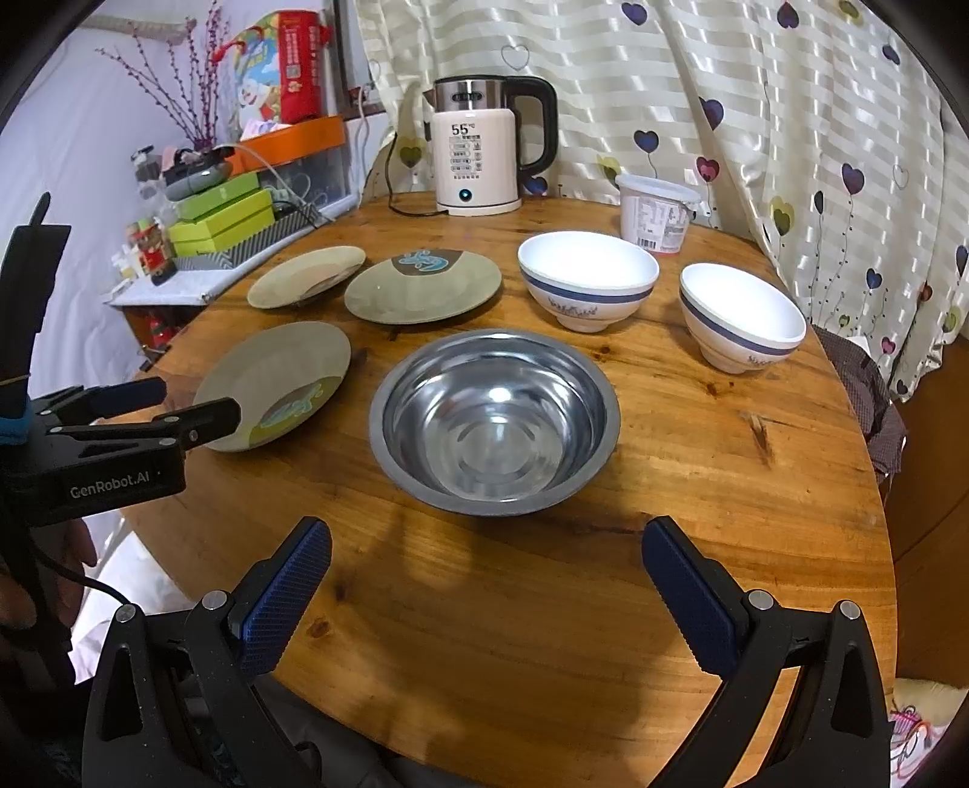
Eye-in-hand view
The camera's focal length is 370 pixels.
1. Work out how far the metal bowl at column 486, row 422 is from the camera's viewpoint.
1) 34.8cm
2) 23.1cm
2
2. Check whether the metal bowl at column 486, row 422 measures more than 6.2cm from side to side.
1) No
2) Yes
2
